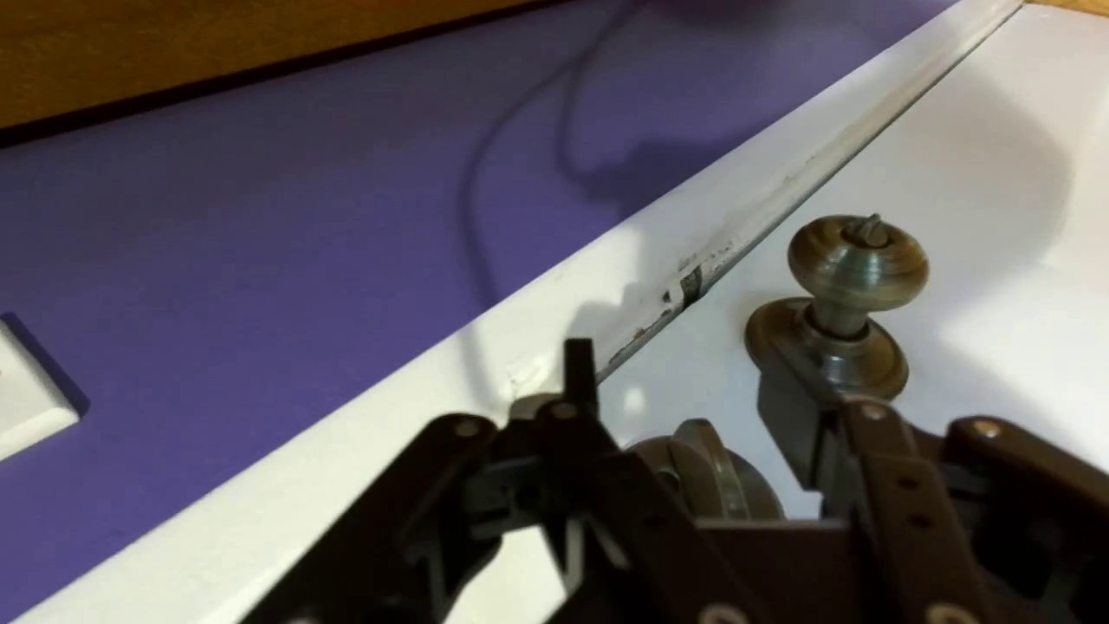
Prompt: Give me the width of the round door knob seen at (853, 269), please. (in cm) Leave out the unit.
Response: 4.4

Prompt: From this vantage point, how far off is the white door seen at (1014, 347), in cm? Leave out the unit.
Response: 29.2

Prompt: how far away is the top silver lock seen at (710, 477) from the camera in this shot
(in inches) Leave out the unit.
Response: 7.7

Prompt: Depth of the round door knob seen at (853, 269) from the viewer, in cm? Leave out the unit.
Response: 23.9

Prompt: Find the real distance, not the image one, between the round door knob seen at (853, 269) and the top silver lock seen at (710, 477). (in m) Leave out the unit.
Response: 0.103

